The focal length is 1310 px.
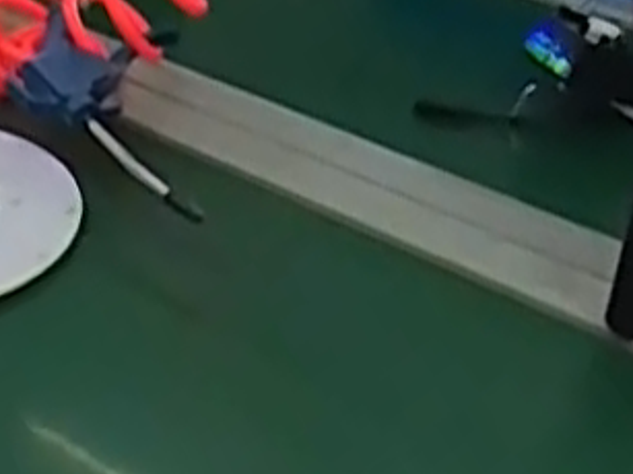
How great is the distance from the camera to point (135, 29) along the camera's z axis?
81.6 cm

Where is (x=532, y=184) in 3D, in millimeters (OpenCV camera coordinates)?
(143, -35, 886)

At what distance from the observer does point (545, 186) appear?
2.905 feet

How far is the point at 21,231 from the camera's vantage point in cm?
67.5

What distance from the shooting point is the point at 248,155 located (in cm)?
79.7

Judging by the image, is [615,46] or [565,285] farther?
[615,46]

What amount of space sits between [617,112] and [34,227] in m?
0.395

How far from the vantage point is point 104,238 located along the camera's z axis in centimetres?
69.1

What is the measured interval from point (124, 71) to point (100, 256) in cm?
14.1

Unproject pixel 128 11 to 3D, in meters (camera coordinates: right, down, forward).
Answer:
(-0.118, -0.142, 0.815)

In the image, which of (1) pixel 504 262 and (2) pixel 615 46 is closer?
(1) pixel 504 262

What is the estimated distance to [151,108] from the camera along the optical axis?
2.634 feet

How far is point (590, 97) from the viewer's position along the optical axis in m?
0.858

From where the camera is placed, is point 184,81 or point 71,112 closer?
point 71,112

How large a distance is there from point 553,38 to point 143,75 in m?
0.262

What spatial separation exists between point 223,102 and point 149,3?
3.07 inches

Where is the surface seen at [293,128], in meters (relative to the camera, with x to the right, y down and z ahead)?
(-0.014, -0.067, 0.805)

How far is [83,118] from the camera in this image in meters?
0.719

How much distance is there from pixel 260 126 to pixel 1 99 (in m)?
0.167

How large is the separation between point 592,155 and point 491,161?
0.064 meters

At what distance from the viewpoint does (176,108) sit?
0.806m
